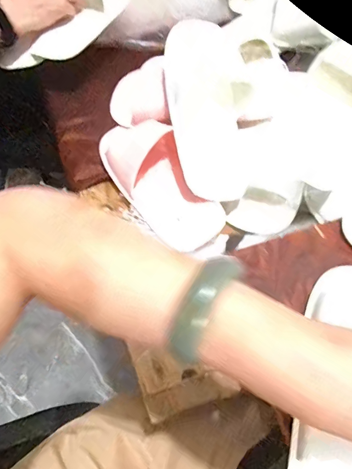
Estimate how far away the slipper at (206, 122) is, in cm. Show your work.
Opposite edges: (202, 21), (210, 201)
True size across the line of sight ~ 22.6 cm
Apparent size = sqrt((210 - 202)**2 + (201 - 21)**2) = 180 px
Focal length ~ 370 px
Depth = focal length * true size / apparent size = 370 * 22.6 / 180 = 46.5 cm
